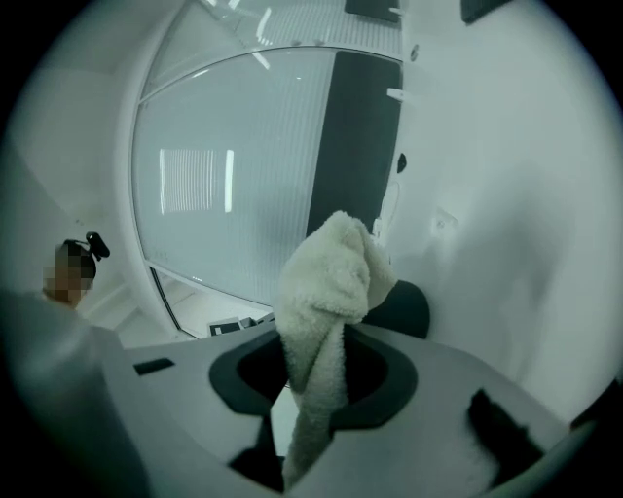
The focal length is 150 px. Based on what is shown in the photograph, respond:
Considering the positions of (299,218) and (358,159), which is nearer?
(358,159)

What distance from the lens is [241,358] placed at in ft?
0.173

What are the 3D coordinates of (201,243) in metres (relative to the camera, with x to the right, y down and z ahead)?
(-0.616, -0.032, 0.702)

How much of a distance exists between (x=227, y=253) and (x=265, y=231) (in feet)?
0.858

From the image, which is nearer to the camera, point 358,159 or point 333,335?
point 333,335

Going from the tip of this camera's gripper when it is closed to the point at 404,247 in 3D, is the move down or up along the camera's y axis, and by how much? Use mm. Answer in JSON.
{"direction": "up", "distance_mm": 58}

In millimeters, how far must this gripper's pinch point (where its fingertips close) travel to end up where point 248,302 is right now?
823

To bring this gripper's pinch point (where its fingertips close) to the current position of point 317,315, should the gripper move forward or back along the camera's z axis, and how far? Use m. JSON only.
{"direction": "back", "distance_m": 0.025}

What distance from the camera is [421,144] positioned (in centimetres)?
25.9

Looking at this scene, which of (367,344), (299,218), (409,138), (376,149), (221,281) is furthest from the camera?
(221,281)

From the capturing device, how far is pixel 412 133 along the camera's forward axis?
0.968 ft

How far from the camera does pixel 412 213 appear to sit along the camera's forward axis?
0.975ft

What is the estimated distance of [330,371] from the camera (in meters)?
0.076

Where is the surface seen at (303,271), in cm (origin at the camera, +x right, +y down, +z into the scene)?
(-0.6, 1.4, 9.0)

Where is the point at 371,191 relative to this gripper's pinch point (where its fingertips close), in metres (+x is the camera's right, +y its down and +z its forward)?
(0.210, -0.257, 0.367)

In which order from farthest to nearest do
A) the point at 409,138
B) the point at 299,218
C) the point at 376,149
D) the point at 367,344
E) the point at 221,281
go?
the point at 221,281 > the point at 299,218 > the point at 376,149 > the point at 409,138 > the point at 367,344

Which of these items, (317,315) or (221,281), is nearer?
(317,315)

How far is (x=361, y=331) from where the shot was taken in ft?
0.250

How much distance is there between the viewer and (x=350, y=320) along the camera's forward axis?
0.087 meters

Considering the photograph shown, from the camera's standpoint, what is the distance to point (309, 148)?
1.583ft

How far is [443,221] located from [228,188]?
29.11 inches

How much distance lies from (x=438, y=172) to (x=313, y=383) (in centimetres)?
35.6

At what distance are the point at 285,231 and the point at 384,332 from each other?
58.2 centimetres

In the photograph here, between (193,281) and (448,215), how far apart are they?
1.240 meters

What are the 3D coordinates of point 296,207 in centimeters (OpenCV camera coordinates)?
(-6.7, -16.9, 57.6)

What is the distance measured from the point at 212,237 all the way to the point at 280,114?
651 millimetres

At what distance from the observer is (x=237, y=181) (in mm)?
558
